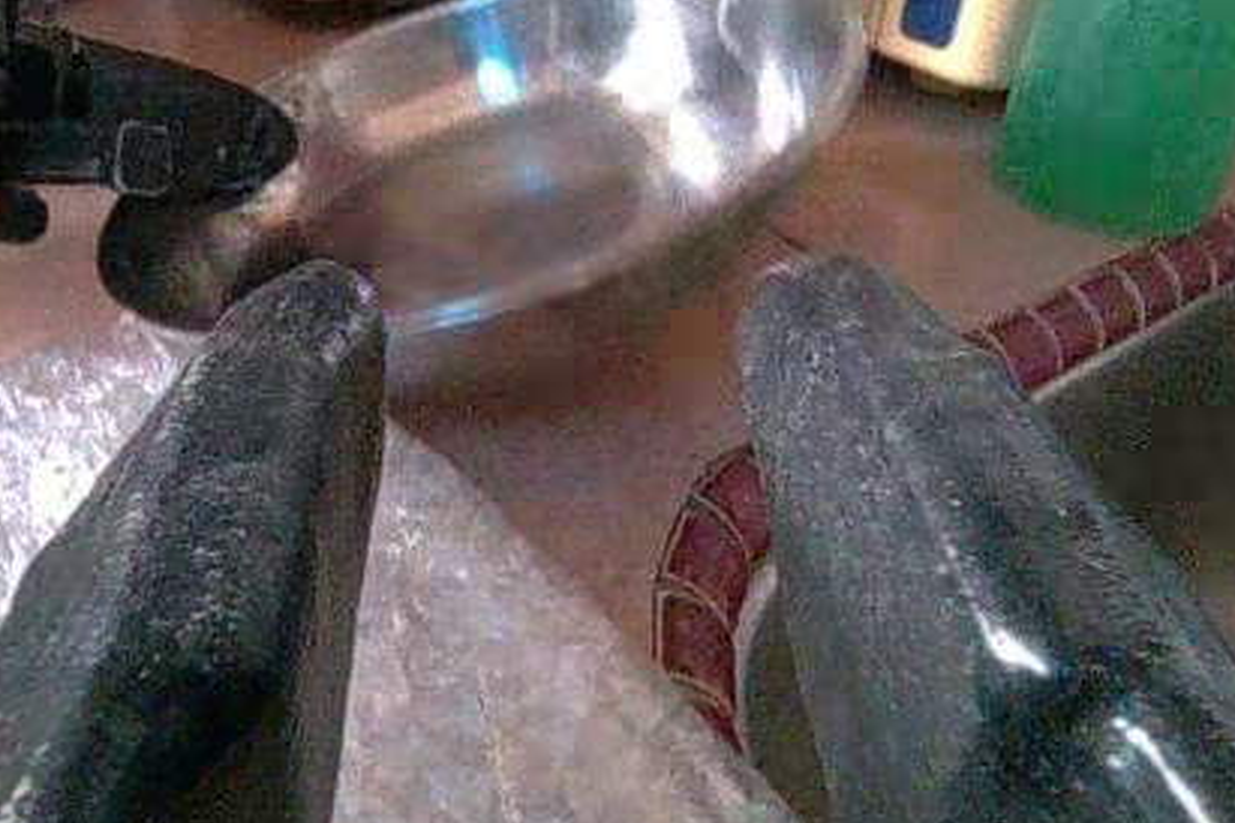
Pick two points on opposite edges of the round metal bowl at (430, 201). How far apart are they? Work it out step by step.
Real size ≈ 16.0 cm
Opposite edges: (128, 302), (864, 57)
Size in the image = √((864 - 128)² + (302 - 57)²) = 776 px
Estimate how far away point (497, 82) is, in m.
0.34
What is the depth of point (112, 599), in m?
0.06
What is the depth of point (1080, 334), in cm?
29.5
